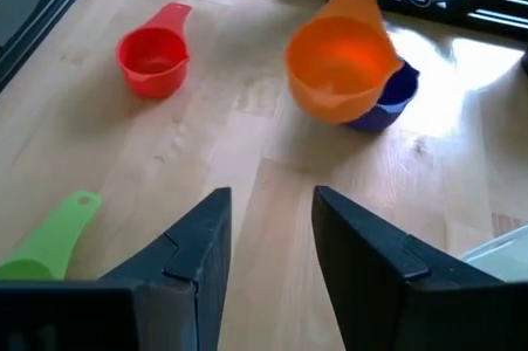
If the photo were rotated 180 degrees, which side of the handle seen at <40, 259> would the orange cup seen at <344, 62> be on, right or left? left
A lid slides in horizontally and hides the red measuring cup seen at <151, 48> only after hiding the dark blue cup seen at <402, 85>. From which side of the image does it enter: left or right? right
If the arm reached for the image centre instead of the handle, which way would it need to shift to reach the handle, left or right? left
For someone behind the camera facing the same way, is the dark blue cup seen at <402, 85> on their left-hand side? no
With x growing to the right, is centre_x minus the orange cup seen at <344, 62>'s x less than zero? yes
